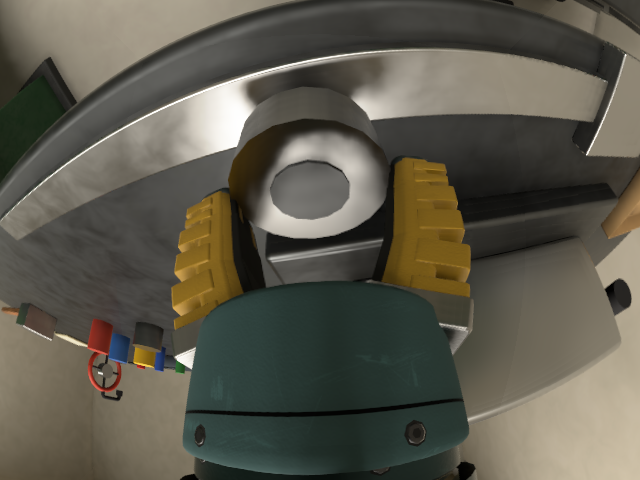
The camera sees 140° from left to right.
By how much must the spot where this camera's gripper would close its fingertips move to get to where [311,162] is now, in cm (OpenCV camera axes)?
(-0.1, -1.5, -2.2)

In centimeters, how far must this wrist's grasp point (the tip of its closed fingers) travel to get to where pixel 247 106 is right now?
8.2

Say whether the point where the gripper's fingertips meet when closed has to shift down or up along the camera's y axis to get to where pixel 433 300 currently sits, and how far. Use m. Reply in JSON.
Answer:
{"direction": "down", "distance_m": 0.028}

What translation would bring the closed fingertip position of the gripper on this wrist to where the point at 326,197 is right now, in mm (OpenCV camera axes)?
(5, -4, -6)

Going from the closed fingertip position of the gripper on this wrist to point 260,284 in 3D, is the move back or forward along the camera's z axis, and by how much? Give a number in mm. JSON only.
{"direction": "back", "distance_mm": 18}

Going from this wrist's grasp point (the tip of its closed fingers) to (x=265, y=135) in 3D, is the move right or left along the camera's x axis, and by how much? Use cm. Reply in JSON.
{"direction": "left", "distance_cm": 1.7}

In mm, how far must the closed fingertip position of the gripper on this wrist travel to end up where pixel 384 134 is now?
106

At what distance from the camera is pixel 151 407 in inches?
150.01

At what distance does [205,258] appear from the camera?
0.269 feet

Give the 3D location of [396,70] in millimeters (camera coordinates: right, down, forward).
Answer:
(44, -98, 125)

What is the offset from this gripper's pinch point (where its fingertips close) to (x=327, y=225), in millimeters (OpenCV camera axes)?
(6, 7, 13)

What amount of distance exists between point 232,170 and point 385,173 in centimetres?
6.2

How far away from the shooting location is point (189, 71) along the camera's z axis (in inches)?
5.05

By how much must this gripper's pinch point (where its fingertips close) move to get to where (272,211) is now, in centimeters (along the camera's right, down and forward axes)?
(-2.0, 0.1, 0.1)

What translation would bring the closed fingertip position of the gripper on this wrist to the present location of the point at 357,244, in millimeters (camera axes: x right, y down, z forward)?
(36, 18, 118)

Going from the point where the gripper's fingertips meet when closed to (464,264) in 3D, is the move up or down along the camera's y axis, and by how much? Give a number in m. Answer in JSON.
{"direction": "down", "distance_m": 0.021}

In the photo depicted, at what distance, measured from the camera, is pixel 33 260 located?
11.05 inches

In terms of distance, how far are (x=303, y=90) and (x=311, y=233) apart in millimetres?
70

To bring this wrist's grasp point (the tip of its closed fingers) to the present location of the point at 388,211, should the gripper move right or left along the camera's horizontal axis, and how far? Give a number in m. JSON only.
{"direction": "right", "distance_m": 0.025}

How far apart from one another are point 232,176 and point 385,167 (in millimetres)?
62
